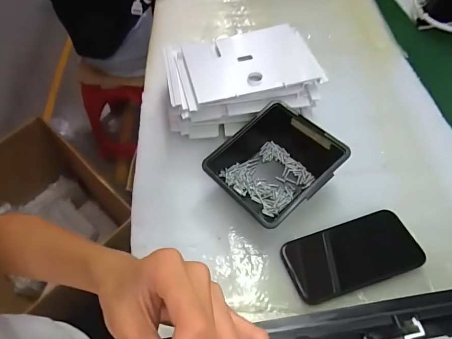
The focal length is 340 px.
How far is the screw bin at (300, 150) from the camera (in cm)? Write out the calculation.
Edge pixels: (236, 201), (313, 123)
True size ≈ 14.0 cm
Size in pixels = √((313 − 236)² + (201 − 123)²) = 110 px
Depth = focal length × true size / size in pixels = 340 × 14.0 / 110 = 43.3 cm
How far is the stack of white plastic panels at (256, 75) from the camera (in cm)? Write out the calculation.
Edge pixels: (169, 111), (327, 78)
True size ≈ 23.8 cm
Size in pixels = √((327 − 169)² + (111 − 78)²) = 161 px
Depth = focal length × true size / size in pixels = 340 × 23.8 / 161 = 50.3 cm
